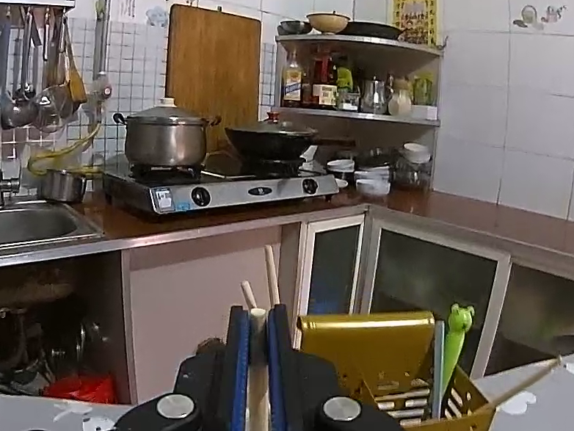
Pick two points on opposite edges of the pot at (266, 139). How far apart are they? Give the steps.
True size ≈ 27.8 cm
Edges: (229, 138), (312, 143)
Size in pixels = sqrt((312 - 229)^2 + (143 - 138)^2) = 83 px
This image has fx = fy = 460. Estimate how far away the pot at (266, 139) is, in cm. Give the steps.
Distance = focal length * true size / size in pixels = 460 * 27.8 / 83 = 154.1 cm
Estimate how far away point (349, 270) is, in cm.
159.5
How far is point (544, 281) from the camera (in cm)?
112.7
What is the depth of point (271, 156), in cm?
150.2
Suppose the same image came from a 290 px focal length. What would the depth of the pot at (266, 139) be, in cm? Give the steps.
Distance = focal length * true size / size in pixels = 290 * 27.8 / 83 = 97.1 cm
